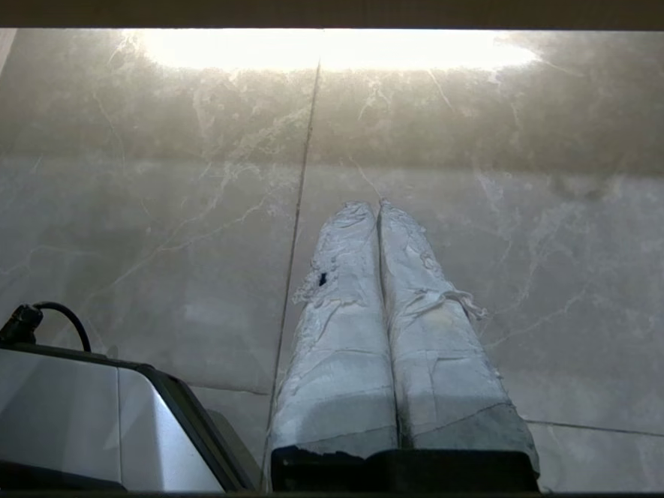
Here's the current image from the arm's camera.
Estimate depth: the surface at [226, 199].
711 millimetres.
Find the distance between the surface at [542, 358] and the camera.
599 millimetres.
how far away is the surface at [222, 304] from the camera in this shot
662 millimetres.
